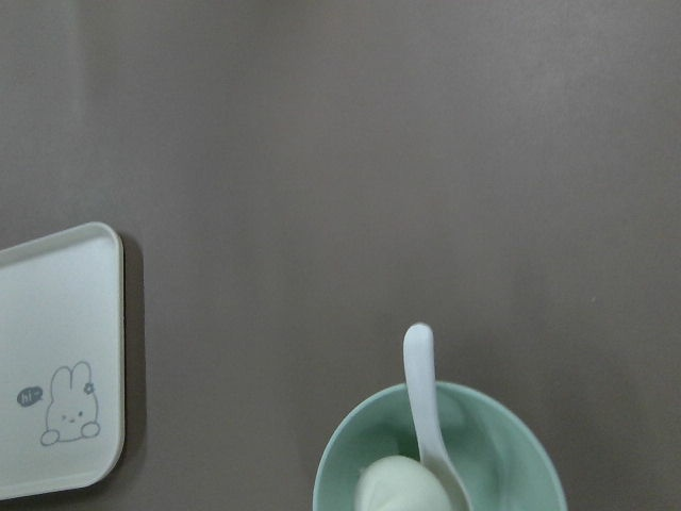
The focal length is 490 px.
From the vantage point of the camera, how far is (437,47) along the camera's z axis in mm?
406

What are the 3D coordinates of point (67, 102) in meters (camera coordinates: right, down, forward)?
(-0.291, -0.160, 0.520)

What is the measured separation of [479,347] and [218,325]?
0.653 feet

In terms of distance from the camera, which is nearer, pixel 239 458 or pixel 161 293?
pixel 239 458

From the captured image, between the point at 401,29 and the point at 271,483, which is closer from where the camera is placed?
the point at 271,483

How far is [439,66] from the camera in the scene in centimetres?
40.0

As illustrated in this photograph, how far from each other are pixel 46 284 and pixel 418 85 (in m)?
0.378

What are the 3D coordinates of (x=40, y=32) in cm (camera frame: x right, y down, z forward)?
(-35.1, -25.9, 57.1)

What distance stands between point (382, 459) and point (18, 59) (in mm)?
597

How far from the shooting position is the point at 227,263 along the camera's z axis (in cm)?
40.4

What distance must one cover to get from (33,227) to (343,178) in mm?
318

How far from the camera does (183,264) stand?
41.7 cm

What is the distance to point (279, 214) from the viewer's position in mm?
403

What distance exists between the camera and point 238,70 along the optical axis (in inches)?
18.20

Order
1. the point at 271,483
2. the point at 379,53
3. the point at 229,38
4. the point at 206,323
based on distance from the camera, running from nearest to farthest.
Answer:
the point at 271,483 → the point at 206,323 → the point at 379,53 → the point at 229,38

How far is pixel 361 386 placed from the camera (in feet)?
1.124

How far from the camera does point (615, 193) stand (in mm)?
331

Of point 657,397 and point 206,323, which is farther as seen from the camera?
point 206,323

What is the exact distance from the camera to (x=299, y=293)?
377 millimetres

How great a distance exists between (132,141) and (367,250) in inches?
10.56

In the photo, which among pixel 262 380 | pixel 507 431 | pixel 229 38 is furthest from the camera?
pixel 229 38

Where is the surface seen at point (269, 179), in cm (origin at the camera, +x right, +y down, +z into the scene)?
(-6.1, -6.3, 41.6)

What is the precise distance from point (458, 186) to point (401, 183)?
43 mm
